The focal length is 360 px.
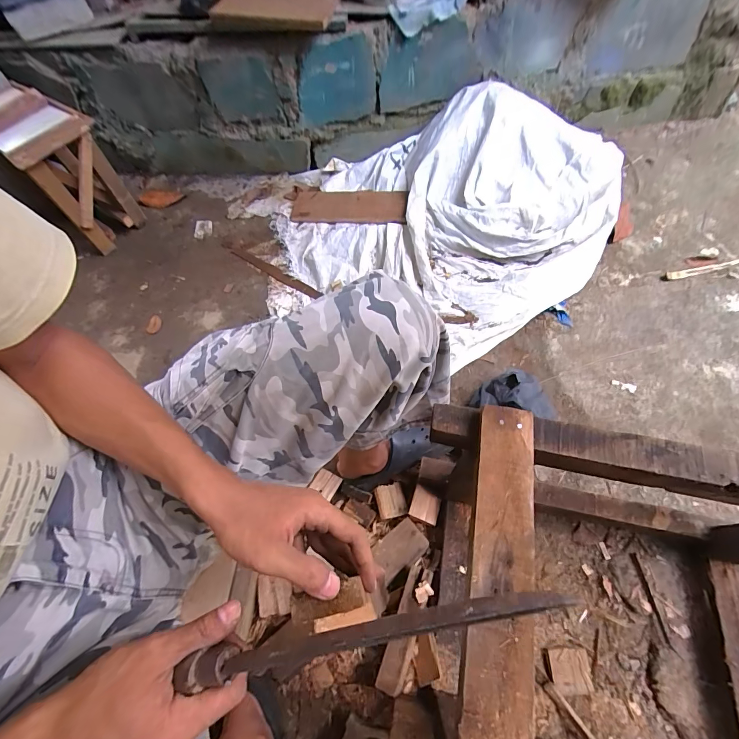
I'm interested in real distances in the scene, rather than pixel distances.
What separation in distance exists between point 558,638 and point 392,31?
1421 mm

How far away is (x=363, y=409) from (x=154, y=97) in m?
1.257

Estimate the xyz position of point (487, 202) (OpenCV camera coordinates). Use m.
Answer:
(0.341, -0.482, 1.046)

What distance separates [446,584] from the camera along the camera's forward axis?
0.626 m

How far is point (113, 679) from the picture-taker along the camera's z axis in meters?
0.238

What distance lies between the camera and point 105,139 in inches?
46.59

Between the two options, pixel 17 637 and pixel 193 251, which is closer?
pixel 17 637

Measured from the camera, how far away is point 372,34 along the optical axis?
96.9 centimetres

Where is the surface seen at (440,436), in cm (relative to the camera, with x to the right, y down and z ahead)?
(9.2, 8.6, 47.0)

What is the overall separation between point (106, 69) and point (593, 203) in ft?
4.519

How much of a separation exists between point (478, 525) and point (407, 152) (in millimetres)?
1156

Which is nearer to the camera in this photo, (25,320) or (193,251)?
(25,320)

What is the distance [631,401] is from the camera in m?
0.790

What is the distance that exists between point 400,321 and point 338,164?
1.093 metres

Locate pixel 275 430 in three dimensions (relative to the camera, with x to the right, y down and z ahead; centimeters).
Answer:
(-9.8, 6.4, 37.8)

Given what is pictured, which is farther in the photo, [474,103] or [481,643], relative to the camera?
[474,103]

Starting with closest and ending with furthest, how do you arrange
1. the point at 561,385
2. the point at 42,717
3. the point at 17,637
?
the point at 42,717 → the point at 17,637 → the point at 561,385

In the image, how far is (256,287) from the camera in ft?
3.403

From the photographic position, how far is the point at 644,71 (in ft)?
3.763

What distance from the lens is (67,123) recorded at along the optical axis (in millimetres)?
885

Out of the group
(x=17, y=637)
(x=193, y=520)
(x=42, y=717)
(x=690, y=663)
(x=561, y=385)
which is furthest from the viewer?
(x=561, y=385)

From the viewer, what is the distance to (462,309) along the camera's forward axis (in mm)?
930

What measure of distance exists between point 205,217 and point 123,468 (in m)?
1.007
